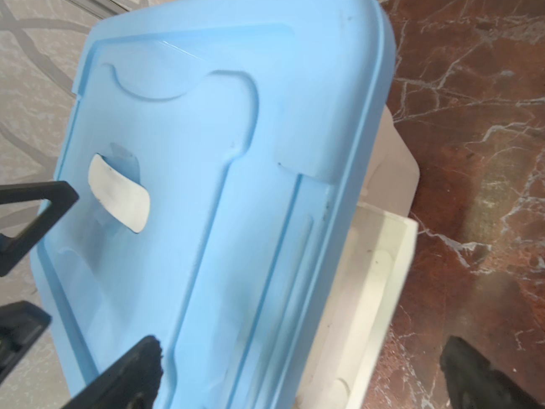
- I'd like the distance from the camera to the lid @ 231,88. I need it in cm.
- That's 12.7 cm.
- Vertically, in the tool's frame, how far is it from the tool tip's line to the lid @ 231,88? I need it in cm.
- Target offset 6.7 cm up.
- What left-right shift would put the TCP in line with the lid @ 231,88? I need it in cm.
- 2.8 cm left or so.
